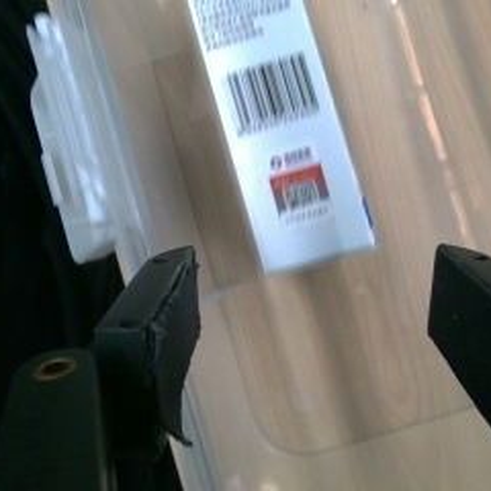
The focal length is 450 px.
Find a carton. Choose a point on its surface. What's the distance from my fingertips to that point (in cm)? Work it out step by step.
Where the fingertips would meet: at (312, 271), depth ~ 11.2 cm
Carton: at (285, 134), depth ~ 13.4 cm
Ahead = object depth - fingertip depth = 13.4 - 11.2 = 2.2 cm
Right of the fingertips ~ -0.6 cm
Down from the fingertips ~ -4.0 cm
Total distance = sqrt(ahead**2 + right**2 + down**2) = sqrt(2.2**2 + (-0.6)**2 + (-4.0)**2) = 4.6 cm
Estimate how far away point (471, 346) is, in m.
0.084
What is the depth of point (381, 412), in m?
0.219
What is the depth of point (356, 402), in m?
0.220
